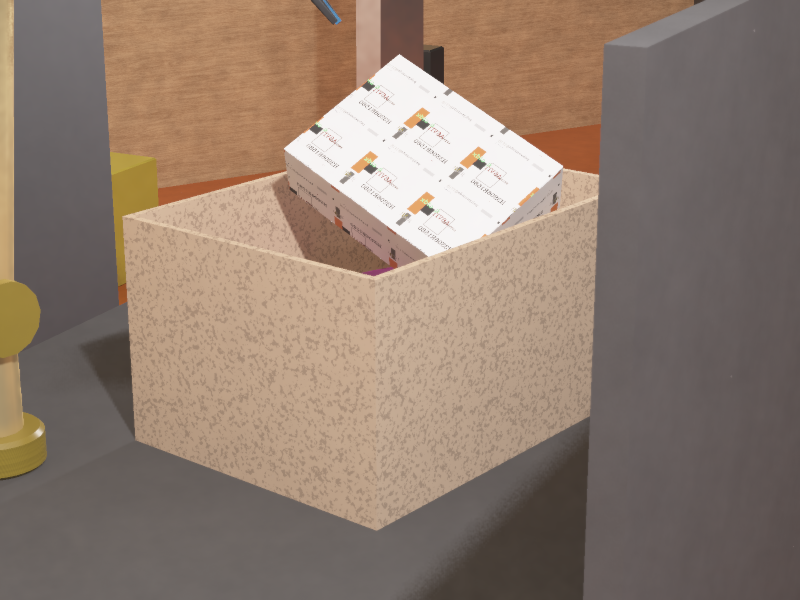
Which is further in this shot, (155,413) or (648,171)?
(155,413)

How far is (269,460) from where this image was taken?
144.1 centimetres

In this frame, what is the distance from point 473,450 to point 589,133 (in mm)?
4350

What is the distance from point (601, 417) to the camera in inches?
30.71

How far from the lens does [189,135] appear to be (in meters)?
5.019

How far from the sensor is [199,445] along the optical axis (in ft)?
4.914

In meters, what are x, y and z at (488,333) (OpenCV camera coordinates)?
(0.078, 0.029, 1.445)

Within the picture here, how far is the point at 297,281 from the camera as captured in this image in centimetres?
136.3

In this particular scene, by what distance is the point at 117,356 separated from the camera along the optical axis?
5.813ft

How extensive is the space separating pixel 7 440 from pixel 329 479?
301 millimetres

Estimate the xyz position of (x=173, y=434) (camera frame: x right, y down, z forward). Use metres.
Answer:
(-0.209, 0.124, 1.518)

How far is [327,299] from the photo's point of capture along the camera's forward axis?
4.413 ft

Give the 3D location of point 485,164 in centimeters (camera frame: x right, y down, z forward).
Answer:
(7.9, -12.5, 152.1)

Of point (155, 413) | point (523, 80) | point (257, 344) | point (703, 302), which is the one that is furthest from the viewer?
point (523, 80)

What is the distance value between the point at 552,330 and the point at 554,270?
0.058m

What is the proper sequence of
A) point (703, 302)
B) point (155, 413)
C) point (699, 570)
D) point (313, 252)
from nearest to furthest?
point (703, 302) → point (699, 570) → point (155, 413) → point (313, 252)

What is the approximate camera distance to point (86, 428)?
1.584 m

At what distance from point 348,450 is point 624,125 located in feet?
2.255

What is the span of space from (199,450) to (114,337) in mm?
369

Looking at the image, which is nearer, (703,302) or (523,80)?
(703,302)

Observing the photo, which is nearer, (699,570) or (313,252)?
(699,570)

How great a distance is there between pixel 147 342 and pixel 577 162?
12.859 ft

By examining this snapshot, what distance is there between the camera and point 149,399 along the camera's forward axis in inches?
60.16
